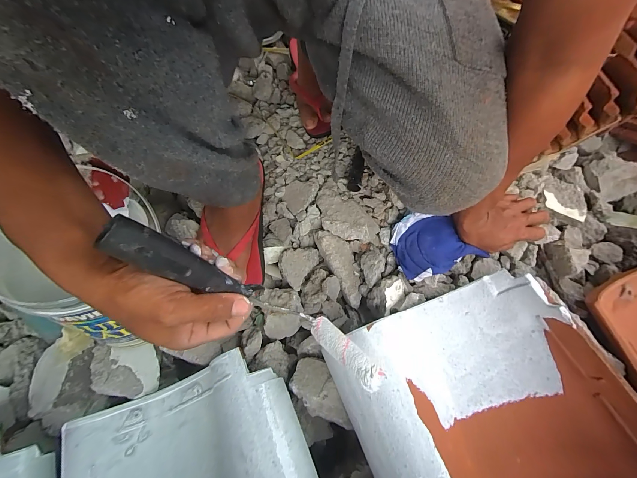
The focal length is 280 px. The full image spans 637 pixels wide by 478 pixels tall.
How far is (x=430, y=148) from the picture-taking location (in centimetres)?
26.9

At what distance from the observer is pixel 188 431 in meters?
0.437

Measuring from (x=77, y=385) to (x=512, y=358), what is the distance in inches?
27.38

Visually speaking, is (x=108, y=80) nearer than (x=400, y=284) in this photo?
Yes

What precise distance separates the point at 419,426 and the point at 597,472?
209mm

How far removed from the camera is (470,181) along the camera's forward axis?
269 mm

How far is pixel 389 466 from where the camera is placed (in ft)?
1.082

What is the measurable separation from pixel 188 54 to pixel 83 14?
64mm

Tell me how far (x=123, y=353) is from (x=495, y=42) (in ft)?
2.163

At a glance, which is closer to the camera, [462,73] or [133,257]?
[133,257]

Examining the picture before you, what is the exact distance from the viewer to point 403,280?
46.3 centimetres

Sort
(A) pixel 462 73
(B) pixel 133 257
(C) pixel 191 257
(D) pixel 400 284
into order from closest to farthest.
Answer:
1. (B) pixel 133 257
2. (C) pixel 191 257
3. (A) pixel 462 73
4. (D) pixel 400 284

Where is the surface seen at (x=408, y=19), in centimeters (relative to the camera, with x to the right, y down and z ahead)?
(7.8, -19.1, 24.2)

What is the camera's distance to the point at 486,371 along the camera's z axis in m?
0.384

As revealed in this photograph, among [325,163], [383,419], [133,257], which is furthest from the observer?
[325,163]

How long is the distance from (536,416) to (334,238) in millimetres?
363

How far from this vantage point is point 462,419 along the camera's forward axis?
366 millimetres

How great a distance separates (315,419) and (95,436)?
0.331 meters

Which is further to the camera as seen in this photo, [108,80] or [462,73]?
[462,73]

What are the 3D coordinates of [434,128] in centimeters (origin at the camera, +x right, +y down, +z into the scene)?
(11.0, -10.4, 26.3)

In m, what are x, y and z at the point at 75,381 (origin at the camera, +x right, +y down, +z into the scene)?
(-0.424, 0.249, 0.487)

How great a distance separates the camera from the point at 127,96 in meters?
0.183

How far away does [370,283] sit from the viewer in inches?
18.00
